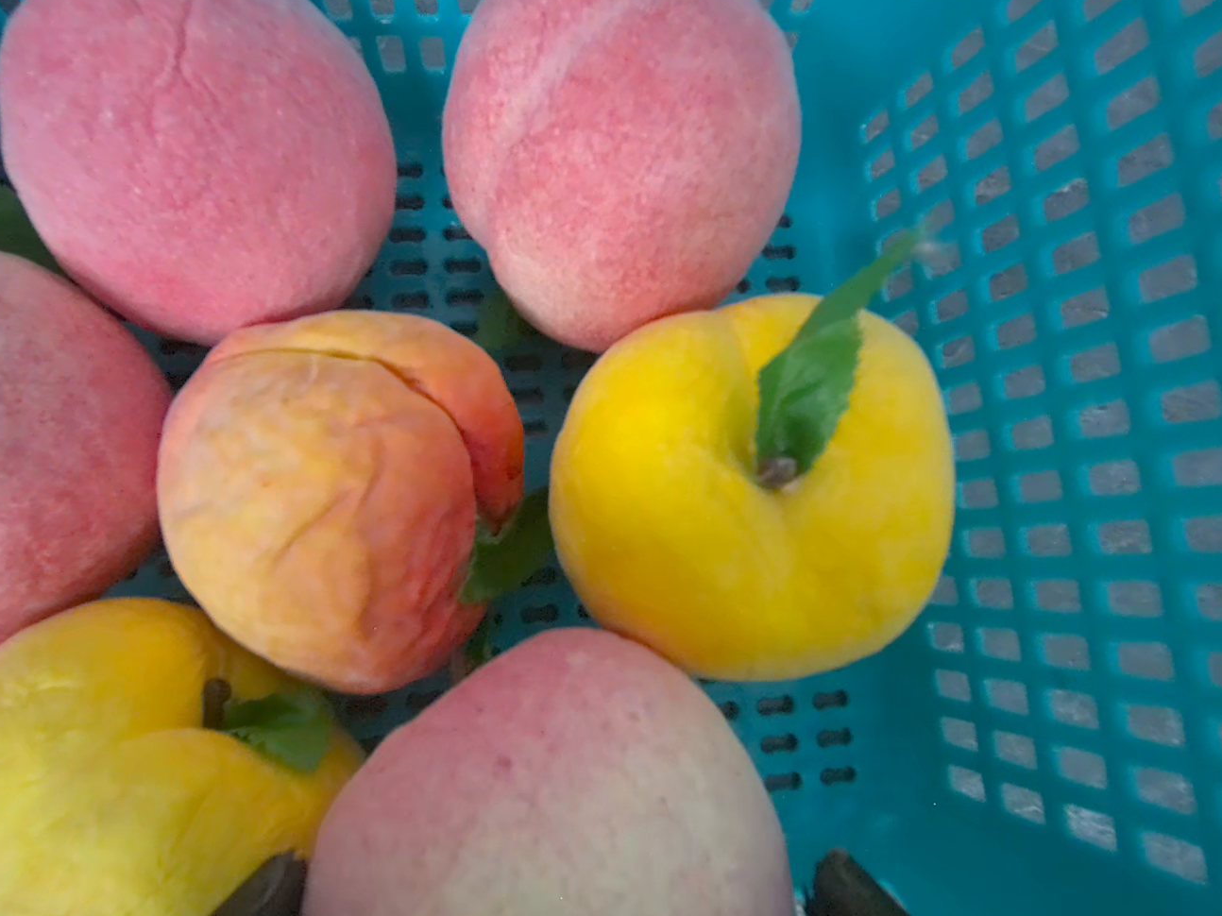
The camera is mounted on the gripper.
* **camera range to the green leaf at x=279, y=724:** 114 mm
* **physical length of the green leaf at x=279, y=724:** 17 mm
